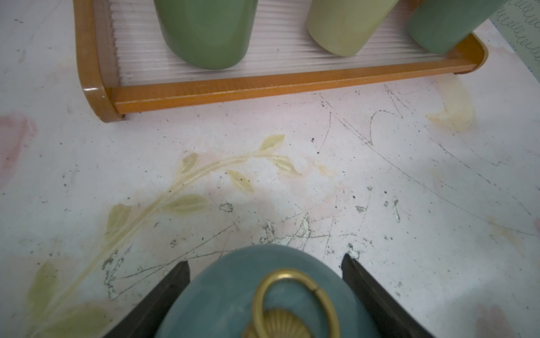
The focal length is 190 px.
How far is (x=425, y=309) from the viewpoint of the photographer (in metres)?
0.16

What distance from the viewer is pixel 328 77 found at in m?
0.19

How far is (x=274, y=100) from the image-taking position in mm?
196

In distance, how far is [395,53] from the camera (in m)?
0.27

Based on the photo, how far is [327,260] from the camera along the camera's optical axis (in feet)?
0.50

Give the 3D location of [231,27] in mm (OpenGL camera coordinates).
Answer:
(-25, 92, -137)

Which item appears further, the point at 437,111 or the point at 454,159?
the point at 437,111

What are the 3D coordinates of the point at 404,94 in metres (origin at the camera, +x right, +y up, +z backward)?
(0.190, 0.089, -0.259)

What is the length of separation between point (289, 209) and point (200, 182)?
7.5 cm

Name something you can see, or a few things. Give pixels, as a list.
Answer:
- ring knob [271,325]

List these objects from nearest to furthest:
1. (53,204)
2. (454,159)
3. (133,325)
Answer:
(133,325)
(53,204)
(454,159)

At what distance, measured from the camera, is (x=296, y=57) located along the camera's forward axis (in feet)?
0.70

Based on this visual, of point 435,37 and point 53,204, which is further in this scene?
point 435,37

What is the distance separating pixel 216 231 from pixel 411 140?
0.793 feet

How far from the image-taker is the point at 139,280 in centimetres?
11.7

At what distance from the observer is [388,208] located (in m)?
0.18

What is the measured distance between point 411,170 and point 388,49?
0.17 metres

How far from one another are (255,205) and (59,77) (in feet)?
0.59
